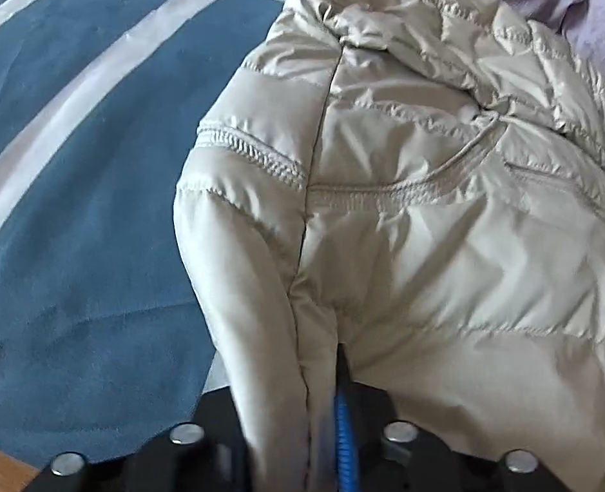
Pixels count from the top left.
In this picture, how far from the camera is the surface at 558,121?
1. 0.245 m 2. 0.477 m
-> 1.
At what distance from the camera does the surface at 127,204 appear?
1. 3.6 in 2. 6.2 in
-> 2.
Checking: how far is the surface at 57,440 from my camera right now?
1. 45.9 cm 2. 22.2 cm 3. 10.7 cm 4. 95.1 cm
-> 3.
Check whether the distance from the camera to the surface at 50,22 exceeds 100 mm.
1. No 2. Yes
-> 2.
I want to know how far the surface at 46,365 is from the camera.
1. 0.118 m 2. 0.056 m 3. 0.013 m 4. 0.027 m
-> 1.
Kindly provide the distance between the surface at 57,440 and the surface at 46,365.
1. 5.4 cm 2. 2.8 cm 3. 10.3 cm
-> 2.
